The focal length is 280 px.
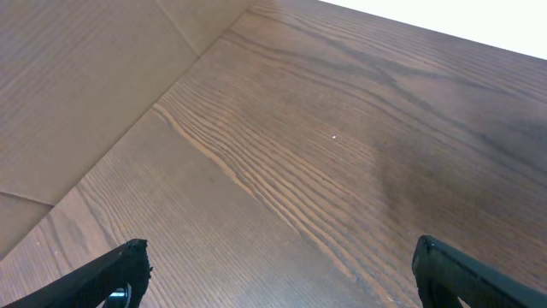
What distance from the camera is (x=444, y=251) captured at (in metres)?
0.080

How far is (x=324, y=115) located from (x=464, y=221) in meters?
0.209

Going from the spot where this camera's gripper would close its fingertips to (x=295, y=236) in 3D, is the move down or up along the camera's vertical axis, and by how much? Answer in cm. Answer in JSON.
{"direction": "down", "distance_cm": 6.4}

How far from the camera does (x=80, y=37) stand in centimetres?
40.5

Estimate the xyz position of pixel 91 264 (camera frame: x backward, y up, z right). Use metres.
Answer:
(-0.073, -0.029, -0.049)

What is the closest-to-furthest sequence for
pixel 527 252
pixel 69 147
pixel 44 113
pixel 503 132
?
1. pixel 527 252
2. pixel 503 132
3. pixel 44 113
4. pixel 69 147

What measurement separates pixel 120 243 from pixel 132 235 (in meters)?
0.021

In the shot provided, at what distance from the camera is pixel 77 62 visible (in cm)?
41.6

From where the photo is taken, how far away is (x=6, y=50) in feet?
1.166

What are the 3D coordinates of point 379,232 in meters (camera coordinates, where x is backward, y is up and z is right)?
(-0.305, -0.086, 0.115)

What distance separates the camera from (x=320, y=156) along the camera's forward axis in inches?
14.55

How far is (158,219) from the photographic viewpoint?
404mm

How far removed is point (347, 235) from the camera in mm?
314

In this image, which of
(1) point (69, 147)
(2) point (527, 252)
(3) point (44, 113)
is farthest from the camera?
(1) point (69, 147)

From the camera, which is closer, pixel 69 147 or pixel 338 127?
pixel 338 127

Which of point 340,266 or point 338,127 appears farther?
point 338,127

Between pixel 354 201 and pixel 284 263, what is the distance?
10.9 cm

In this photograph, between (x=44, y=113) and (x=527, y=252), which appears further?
(x=44, y=113)

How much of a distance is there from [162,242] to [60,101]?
27.1 cm

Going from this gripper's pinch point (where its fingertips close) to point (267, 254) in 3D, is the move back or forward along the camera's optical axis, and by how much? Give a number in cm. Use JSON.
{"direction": "forward", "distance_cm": 23.7}

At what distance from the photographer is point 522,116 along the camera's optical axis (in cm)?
31.3

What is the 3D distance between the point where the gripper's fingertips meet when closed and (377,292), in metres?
0.238

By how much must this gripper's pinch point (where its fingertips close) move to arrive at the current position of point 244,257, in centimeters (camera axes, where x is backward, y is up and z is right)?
(-24.5, -9.2, -3.8)

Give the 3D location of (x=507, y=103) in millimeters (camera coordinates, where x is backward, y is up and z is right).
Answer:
(-325, 61, 274)

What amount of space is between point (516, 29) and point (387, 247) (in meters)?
0.331

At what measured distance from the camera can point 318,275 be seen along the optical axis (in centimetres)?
30.5
